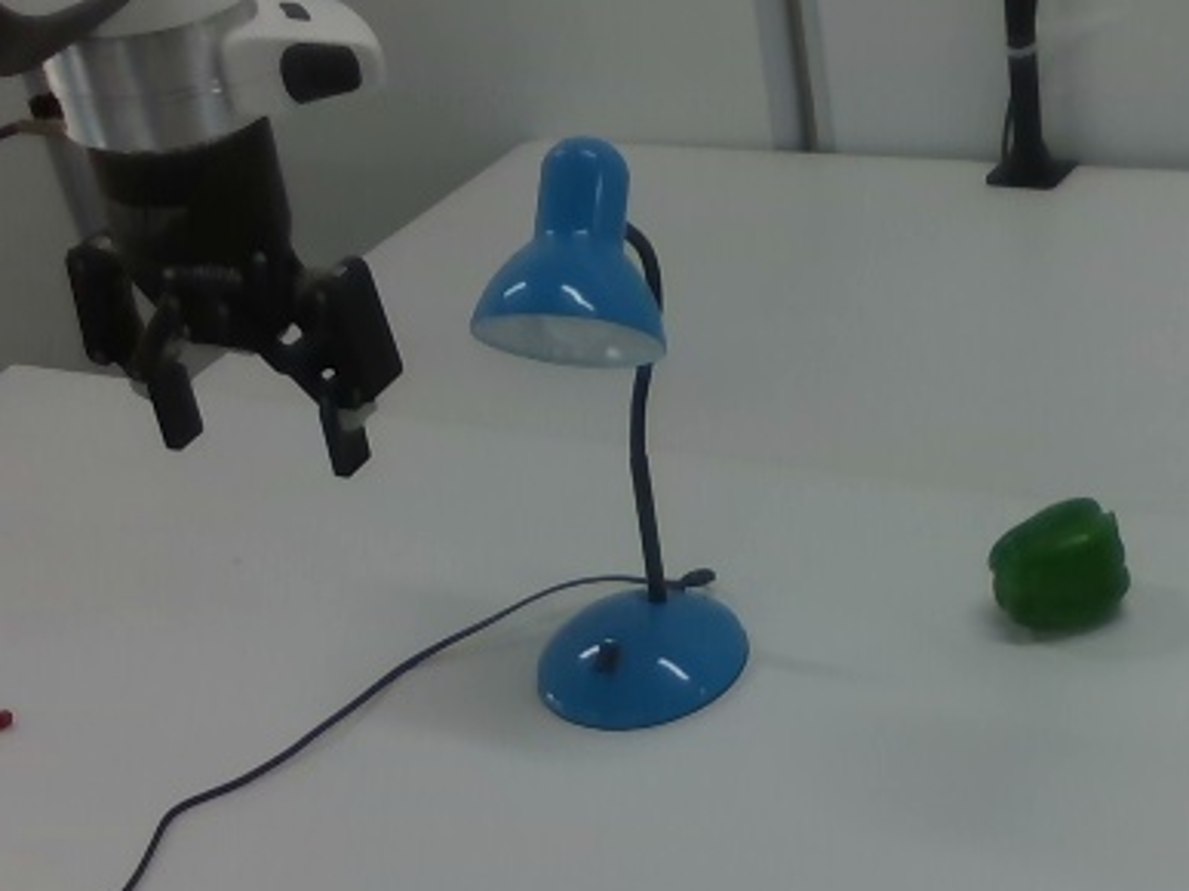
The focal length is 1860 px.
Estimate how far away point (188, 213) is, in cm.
77.0
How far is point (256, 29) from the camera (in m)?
0.749
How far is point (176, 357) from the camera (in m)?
0.876
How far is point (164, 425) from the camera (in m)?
0.878
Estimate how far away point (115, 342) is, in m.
0.859
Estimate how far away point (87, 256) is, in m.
0.833
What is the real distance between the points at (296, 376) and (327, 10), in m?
0.157
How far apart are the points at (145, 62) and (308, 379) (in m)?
0.156
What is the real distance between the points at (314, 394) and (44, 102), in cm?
16.1
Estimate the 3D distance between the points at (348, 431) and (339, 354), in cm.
4.5
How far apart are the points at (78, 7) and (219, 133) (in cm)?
11.0
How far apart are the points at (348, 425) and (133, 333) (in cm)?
12.3
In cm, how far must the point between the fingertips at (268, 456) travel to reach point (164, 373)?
6.0
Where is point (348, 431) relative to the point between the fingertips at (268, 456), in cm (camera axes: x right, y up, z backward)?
4.7, 0.9, 3.7
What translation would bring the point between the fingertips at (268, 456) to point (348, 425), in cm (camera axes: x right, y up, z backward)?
4.7, 1.2, 3.9
